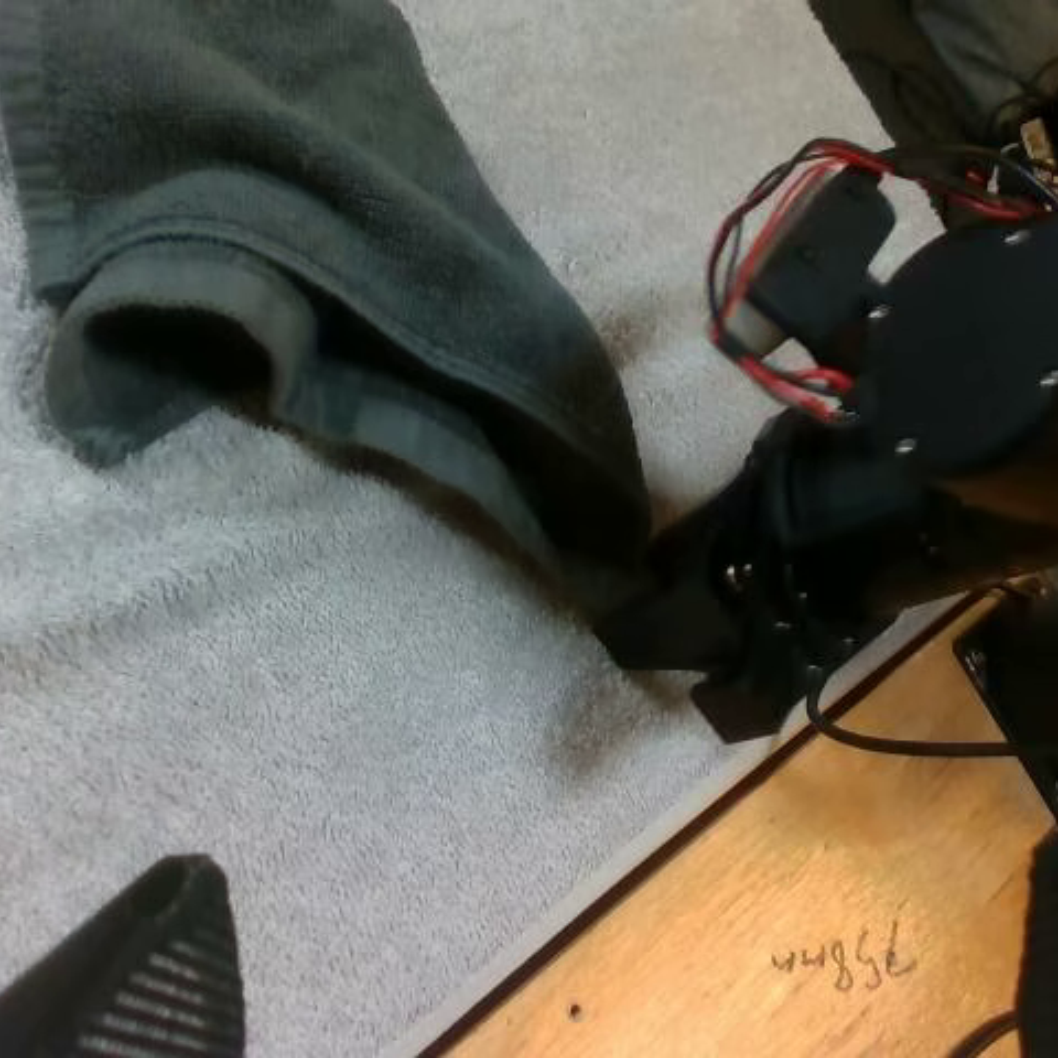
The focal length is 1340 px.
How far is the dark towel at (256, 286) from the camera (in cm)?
41.7
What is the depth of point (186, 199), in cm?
40.8
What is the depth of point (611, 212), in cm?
55.1
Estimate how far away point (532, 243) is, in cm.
51.9
